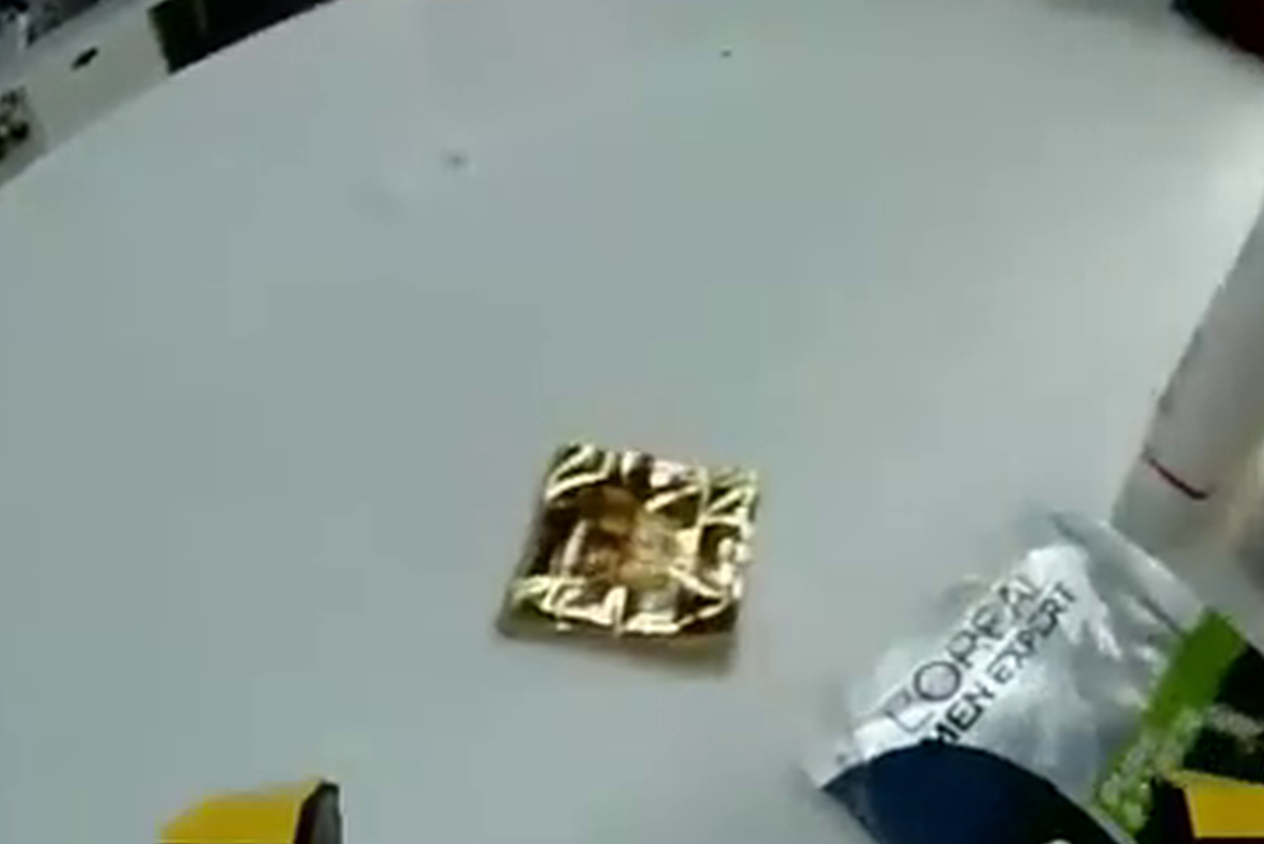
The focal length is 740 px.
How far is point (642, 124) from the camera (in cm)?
36.7
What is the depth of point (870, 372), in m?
0.247
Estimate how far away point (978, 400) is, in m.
0.240
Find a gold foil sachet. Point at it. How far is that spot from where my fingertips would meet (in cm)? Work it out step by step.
Where the fingertips would meet: pixel (707, 760), depth ~ 12.4 cm
Gold foil sachet: pixel (639, 548), depth ~ 20.3 cm
Ahead = object depth - fingertip depth = 20.3 - 12.4 = 7.9 cm
Right of the fingertips ~ -2.0 cm
Down from the fingertips ~ -3.0 cm
Straight-line distance = sqrt(ahead**2 + right**2 + down**2) = sqrt(7.9**2 + (-2.0)**2 + (-3.0)**2) = 8.7 cm
